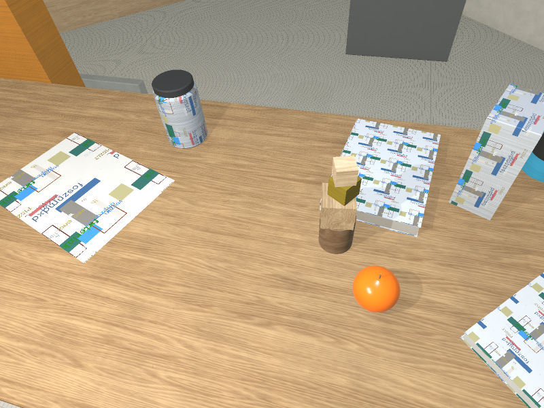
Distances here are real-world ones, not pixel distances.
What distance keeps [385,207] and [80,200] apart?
1.756 ft

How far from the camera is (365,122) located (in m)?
0.74

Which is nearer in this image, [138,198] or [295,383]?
[295,383]

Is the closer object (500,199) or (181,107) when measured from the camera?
(500,199)

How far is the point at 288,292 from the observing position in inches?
21.08

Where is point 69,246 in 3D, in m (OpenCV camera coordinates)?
(-0.333, 0.070, 0.613)

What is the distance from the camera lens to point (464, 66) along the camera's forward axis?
97.84 inches

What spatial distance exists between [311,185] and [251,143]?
169 mm

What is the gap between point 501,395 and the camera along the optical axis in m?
0.43

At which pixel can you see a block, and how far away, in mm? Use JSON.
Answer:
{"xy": [345, 171], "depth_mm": 457}

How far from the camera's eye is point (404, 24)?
243.0 cm

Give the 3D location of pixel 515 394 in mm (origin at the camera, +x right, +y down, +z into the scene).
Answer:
(282, 221, 433)

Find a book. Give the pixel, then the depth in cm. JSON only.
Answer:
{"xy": [392, 174], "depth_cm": 64.0}

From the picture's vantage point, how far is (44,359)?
0.49 m

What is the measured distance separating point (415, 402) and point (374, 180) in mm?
336

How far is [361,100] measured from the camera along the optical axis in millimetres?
2307

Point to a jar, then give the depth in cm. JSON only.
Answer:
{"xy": [179, 108], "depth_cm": 68.0}

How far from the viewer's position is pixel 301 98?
7.743 ft

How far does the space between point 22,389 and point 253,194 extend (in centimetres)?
42.3

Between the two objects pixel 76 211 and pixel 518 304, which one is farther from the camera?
pixel 76 211
